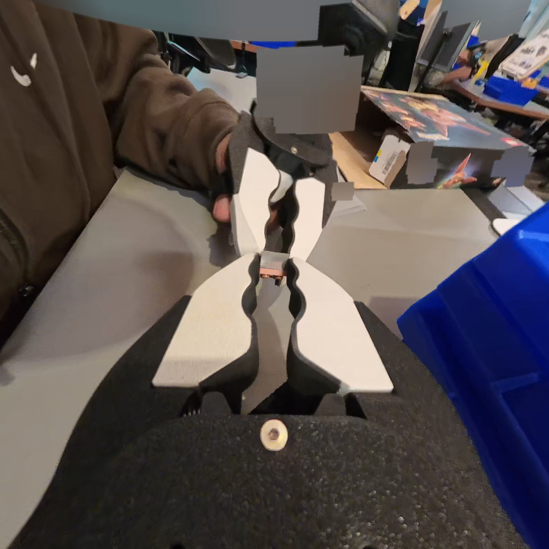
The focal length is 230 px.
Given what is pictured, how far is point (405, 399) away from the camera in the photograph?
0.200ft

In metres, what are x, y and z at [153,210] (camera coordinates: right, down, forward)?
(-0.139, -0.074, 0.266)

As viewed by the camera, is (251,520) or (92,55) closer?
(251,520)

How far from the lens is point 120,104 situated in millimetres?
273

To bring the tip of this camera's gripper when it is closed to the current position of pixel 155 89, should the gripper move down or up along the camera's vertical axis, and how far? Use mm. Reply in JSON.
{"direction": "up", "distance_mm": 204}

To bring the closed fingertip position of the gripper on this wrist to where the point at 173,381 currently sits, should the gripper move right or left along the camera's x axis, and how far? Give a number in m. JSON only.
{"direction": "left", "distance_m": 0.028}

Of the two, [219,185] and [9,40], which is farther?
[219,185]

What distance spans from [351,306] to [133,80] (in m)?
0.352

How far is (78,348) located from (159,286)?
2.78 inches

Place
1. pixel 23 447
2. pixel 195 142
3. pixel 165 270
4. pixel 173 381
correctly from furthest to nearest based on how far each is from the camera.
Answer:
pixel 195 142 > pixel 165 270 > pixel 23 447 > pixel 173 381

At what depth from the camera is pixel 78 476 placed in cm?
4.6

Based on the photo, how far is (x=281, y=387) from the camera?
0.175 metres

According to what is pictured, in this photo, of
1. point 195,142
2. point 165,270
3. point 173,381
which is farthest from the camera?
point 195,142

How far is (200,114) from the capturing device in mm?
243

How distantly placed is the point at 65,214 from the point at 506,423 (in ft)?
1.126

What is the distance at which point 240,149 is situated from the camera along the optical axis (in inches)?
6.32

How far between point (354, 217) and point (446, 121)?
301mm

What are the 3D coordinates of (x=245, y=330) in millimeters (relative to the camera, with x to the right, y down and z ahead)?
(-10, 20, 80)

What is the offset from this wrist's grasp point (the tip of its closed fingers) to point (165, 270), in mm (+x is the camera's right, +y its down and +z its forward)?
(-104, 5, 76)

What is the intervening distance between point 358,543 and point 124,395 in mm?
59

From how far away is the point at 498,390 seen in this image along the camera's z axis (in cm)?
11.6

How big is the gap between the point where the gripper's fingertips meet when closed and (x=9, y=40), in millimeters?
221

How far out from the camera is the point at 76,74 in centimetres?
20.8

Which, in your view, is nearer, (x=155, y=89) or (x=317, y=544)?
(x=317, y=544)

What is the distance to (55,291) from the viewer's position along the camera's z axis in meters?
0.189

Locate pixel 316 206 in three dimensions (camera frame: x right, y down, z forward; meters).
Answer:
(0.032, -0.052, 0.176)

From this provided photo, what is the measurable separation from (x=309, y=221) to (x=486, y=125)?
550 millimetres
